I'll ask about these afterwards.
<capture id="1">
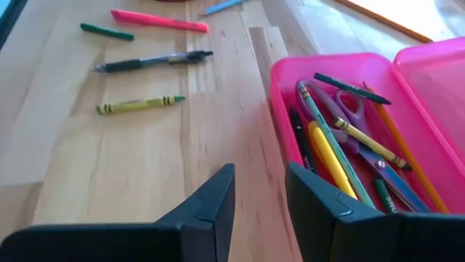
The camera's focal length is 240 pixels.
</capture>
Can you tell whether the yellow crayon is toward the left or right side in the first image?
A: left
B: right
A
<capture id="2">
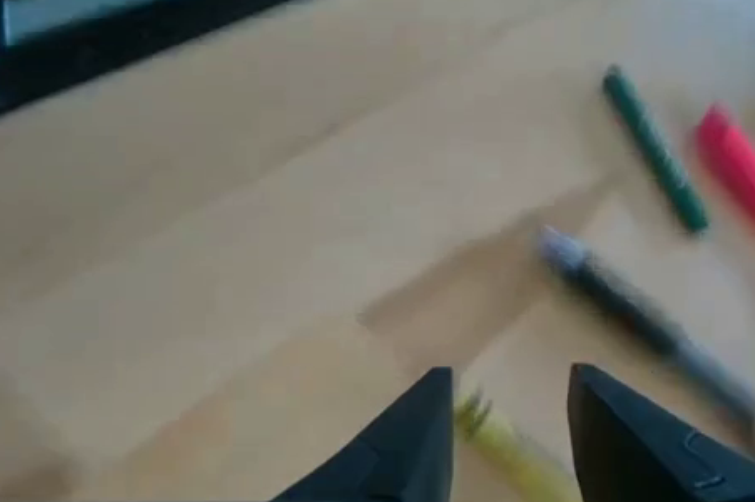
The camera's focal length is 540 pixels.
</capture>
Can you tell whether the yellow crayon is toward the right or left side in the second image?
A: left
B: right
B
